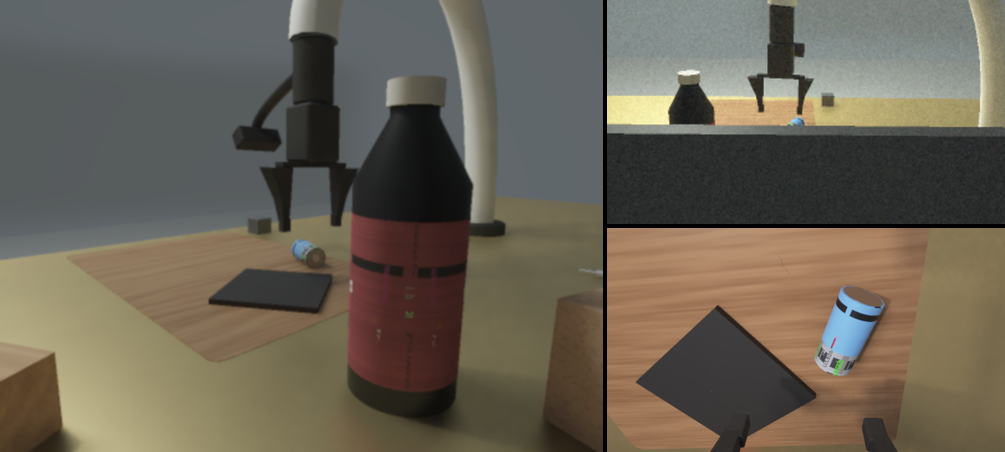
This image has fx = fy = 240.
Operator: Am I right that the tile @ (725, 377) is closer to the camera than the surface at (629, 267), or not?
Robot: no
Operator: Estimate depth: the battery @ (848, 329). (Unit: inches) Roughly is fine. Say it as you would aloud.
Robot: five inches
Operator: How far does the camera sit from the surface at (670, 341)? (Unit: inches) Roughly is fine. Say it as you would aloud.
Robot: seven inches
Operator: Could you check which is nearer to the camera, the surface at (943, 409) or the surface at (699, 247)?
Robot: the surface at (699, 247)
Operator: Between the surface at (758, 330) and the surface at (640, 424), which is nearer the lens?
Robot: the surface at (758, 330)
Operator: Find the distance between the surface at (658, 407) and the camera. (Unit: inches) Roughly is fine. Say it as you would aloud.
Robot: eight inches
